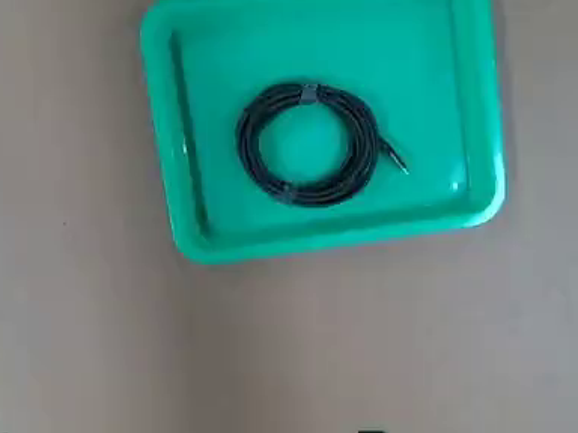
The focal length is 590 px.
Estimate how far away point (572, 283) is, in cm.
60.7
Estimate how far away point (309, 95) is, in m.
0.576
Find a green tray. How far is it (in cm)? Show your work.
Location: (169, 137)
Endpoints: (156, 135), (496, 82)
Span in the image = √((496 - 156)² + (135 - 82)²) = 344 px
Real span ≈ 33.9 cm
Distance from the camera = focal length · real span / span in the image = 590 · 33.9 / 344 = 58.1 cm
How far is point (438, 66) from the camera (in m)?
0.584
